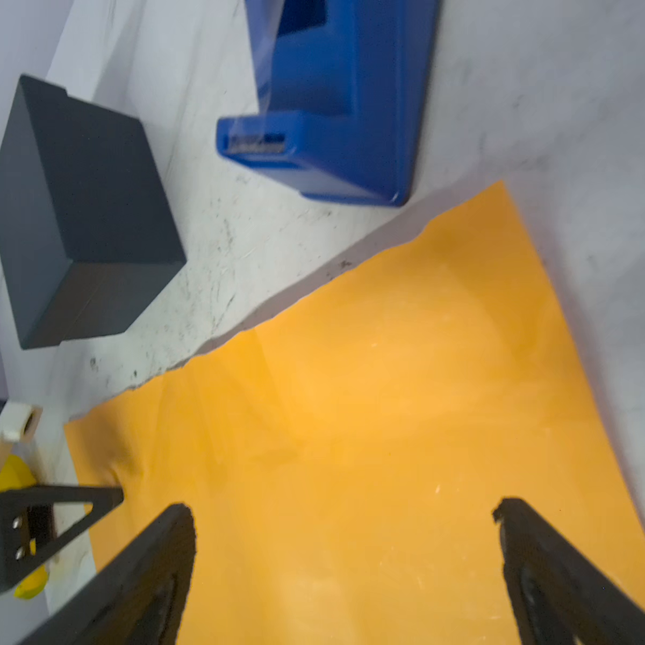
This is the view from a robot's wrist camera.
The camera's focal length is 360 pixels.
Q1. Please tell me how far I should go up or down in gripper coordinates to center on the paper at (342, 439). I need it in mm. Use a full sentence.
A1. The TCP, moving up or down in gripper coordinates to center on the paper at (342, 439), needs to go 57 millimeters down.

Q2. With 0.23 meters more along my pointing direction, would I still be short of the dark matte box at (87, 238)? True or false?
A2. false

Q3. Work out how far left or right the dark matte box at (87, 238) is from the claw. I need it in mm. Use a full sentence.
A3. Centering the tool tip on the dark matte box at (87, 238) calls for a sideways translation of 153 millimeters to the left.

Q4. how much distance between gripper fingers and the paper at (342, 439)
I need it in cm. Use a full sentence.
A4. The straight-line distance between the gripper tips and the paper at (342, 439) is 10.2 centimeters.

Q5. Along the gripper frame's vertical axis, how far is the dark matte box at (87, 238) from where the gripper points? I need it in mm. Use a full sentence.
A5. For the arm to point straight at the dark matte box at (87, 238), its up/down shift in the tool frame is 25 millimeters up.

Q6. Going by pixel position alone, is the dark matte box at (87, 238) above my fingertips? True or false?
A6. True.

